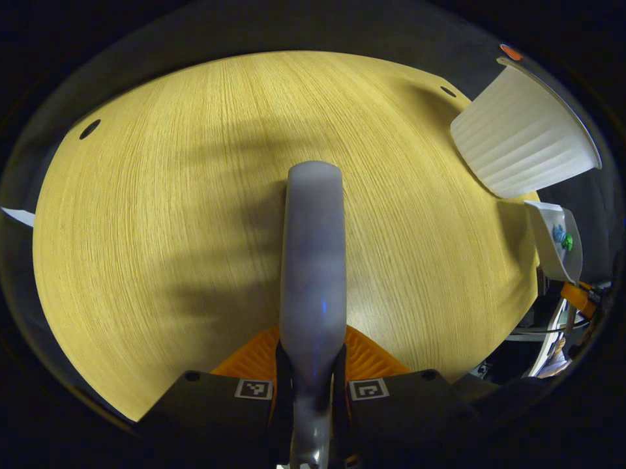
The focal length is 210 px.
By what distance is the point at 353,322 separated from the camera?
5.51 inches

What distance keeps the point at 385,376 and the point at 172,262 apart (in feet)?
0.502

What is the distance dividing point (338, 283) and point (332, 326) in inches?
0.96

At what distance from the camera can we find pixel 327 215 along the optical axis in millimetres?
106

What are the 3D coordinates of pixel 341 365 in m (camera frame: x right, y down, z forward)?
(0.014, 0.070, 0.080)

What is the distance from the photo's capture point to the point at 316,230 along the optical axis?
0.337ft

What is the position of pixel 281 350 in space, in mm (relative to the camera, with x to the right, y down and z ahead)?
(-16, 68, 92)

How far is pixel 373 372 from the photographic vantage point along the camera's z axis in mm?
73

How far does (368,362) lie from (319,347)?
26 millimetres

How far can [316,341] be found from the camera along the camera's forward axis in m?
0.088

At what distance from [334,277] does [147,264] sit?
5.41 inches

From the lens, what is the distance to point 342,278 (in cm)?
10.3

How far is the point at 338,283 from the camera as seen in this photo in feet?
0.328

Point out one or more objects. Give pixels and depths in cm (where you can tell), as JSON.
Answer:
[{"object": "bin", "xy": [519, 144]}, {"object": "wooden table", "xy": [166, 215]}, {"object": "grey broom handle", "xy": [312, 260], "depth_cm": 9.9}, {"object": "dustpan", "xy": [552, 238]}]

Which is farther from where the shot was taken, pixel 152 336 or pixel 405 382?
pixel 152 336

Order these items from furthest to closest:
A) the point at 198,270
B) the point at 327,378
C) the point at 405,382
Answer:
the point at 198,270 → the point at 327,378 → the point at 405,382

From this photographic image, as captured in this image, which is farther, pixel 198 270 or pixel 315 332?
pixel 198 270

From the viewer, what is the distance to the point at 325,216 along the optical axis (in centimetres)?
10.5
